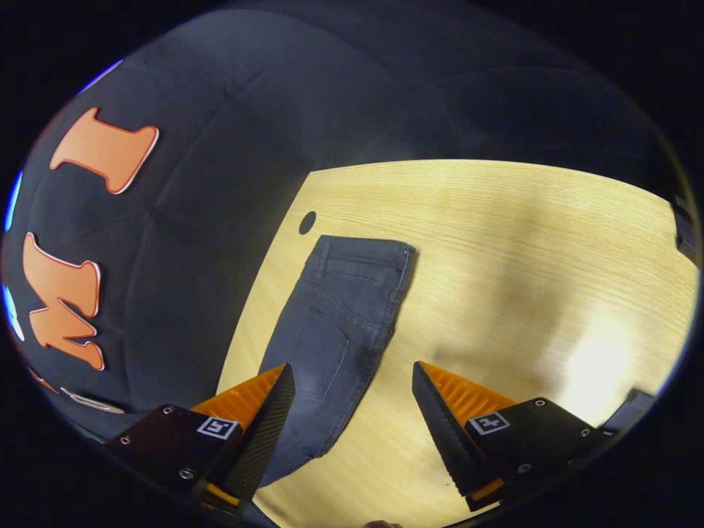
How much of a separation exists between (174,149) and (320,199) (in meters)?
0.356

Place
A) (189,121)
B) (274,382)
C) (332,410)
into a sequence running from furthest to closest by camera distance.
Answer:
1. (189,121)
2. (332,410)
3. (274,382)

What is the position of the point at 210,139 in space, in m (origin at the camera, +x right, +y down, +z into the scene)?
(-0.302, -0.309, 0.372)

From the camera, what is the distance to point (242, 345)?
1.652ft

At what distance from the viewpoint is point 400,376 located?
195mm

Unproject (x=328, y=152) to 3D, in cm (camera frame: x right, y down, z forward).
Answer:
(-6.1, -33.6, 55.9)

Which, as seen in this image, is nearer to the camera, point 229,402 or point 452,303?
point 229,402

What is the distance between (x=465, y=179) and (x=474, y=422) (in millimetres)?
256

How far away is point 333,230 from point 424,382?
31.7cm

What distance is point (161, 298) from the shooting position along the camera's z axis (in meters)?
0.400

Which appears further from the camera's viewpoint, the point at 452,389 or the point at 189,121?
the point at 189,121

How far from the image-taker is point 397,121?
490 millimetres

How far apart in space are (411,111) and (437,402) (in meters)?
0.646

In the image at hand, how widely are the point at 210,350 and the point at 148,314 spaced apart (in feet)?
0.713

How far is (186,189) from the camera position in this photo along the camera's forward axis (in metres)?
0.382

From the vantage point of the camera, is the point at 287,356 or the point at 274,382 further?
the point at 287,356

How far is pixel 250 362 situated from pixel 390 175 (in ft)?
1.647

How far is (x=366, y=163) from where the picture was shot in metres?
0.588

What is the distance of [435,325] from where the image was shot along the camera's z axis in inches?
7.67

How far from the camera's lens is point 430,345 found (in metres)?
0.189

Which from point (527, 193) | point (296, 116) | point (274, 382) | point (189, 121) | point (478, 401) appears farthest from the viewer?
point (296, 116)

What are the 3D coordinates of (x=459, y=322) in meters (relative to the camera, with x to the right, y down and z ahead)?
(0.092, 0.055, 0.179)

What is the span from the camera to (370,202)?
34.0 centimetres
